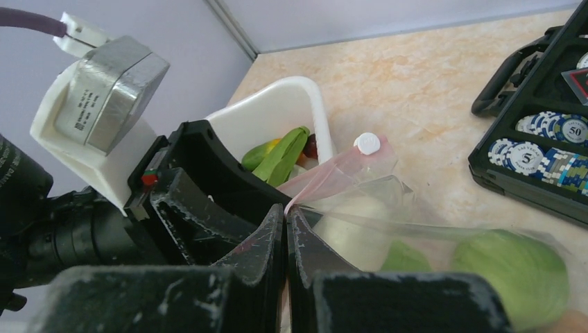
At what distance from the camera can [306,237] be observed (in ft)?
0.330

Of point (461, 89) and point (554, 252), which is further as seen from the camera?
point (461, 89)

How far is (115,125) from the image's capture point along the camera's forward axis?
12.7 centimetres

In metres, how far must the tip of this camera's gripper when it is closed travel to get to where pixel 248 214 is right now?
0.072

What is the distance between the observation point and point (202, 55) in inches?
32.80

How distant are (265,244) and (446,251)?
1.029ft

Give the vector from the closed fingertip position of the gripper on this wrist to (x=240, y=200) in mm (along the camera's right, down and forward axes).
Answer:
(-33, 1, 58)

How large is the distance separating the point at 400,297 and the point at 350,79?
65.1cm

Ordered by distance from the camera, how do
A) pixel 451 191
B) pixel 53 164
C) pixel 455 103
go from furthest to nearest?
pixel 53 164
pixel 455 103
pixel 451 191

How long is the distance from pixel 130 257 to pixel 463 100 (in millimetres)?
504

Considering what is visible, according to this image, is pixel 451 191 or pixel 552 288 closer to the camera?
pixel 552 288

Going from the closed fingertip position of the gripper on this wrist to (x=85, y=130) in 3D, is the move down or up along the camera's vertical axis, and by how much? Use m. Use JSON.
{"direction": "up", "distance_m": 0.036}

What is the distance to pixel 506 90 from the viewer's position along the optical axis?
434 mm

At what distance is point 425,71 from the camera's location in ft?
1.803

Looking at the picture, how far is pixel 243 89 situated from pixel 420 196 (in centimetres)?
59.6

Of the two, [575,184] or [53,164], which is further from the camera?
[53,164]

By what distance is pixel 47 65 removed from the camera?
22.81 inches

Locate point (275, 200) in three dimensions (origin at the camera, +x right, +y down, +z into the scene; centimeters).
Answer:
(-1.3, 2.2, 20.7)

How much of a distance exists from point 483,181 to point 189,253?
36.6cm

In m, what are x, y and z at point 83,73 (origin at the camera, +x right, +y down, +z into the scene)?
(-0.083, -0.038, 0.117)

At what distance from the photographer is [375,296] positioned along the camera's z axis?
32 mm

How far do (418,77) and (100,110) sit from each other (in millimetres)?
547

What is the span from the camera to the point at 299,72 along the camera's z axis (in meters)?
0.754

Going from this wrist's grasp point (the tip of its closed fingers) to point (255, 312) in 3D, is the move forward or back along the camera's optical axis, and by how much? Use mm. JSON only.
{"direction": "back", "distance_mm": 99}

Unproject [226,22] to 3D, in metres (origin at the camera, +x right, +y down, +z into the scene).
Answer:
(-0.195, -0.421, 0.860)

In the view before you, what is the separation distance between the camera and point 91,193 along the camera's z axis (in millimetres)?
183

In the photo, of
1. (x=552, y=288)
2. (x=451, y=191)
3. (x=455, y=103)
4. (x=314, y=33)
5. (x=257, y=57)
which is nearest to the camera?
(x=552, y=288)
